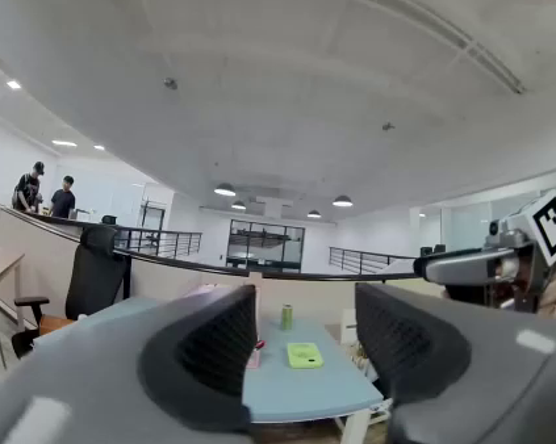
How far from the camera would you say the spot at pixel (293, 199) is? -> 705.6 centimetres
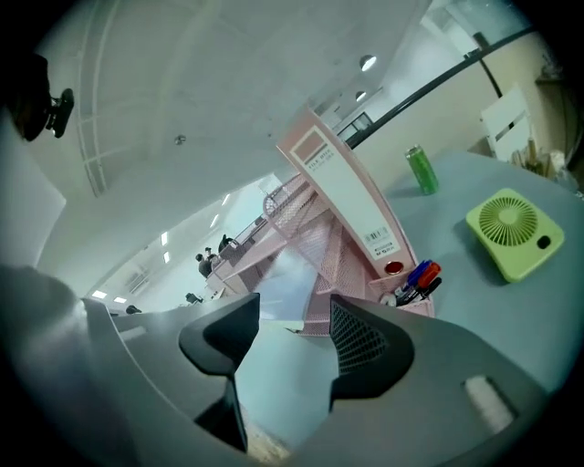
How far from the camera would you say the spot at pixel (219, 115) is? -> 228.0 centimetres
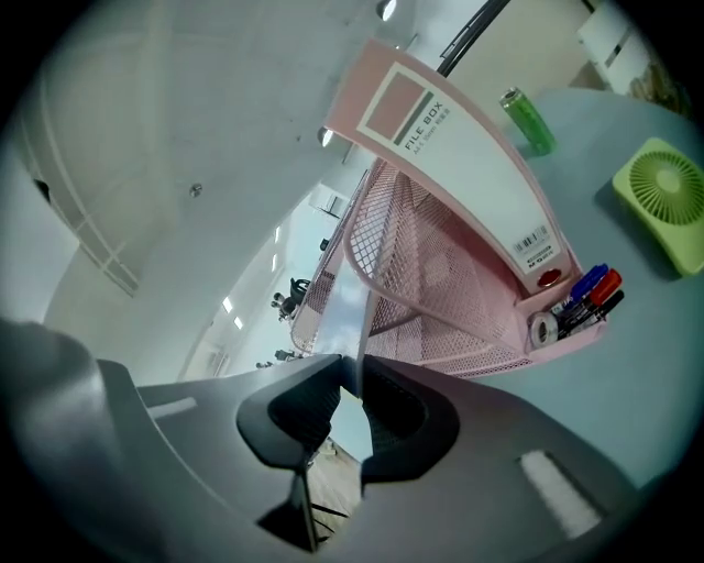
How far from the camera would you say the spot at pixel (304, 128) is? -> 335.0 centimetres
